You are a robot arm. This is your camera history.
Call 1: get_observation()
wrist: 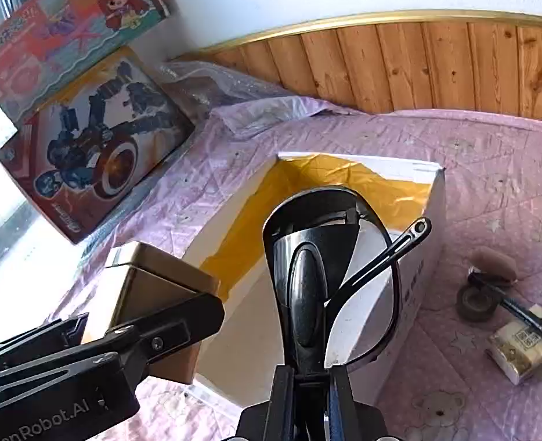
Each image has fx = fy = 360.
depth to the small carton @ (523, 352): 252 mm
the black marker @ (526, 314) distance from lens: 270 mm
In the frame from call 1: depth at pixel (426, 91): 659 mm
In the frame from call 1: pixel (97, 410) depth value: 77 mm
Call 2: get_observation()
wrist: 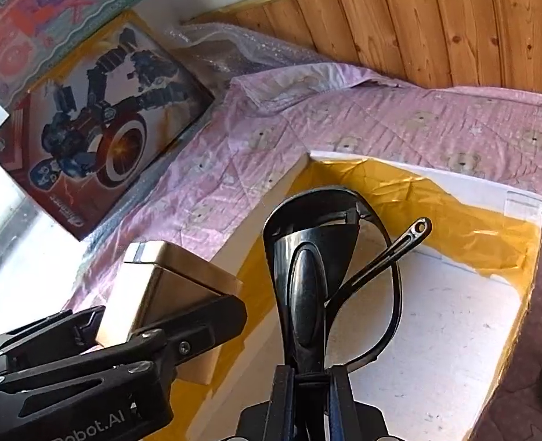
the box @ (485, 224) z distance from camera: 258 mm
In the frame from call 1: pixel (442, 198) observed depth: 353 mm
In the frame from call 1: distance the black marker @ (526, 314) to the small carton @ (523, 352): 38 mm
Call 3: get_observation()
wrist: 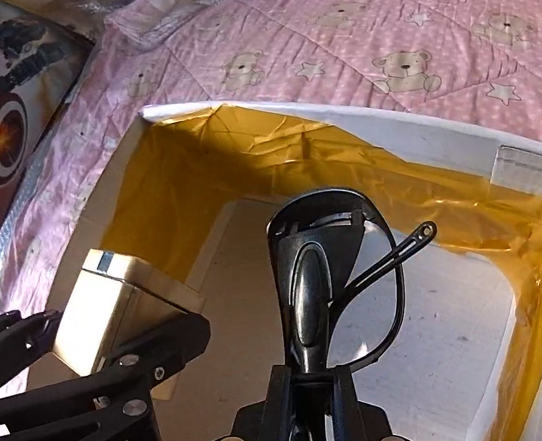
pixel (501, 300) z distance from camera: 173 mm
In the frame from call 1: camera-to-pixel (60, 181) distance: 754 mm
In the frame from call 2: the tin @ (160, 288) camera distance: 134 mm
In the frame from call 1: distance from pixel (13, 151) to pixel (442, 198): 878 mm
